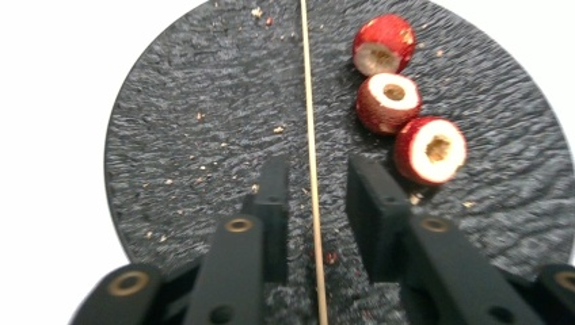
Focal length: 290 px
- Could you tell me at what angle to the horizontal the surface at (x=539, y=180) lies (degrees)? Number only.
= 18
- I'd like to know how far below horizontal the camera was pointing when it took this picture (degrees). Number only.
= 64
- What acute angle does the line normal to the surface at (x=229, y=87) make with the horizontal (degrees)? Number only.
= 81
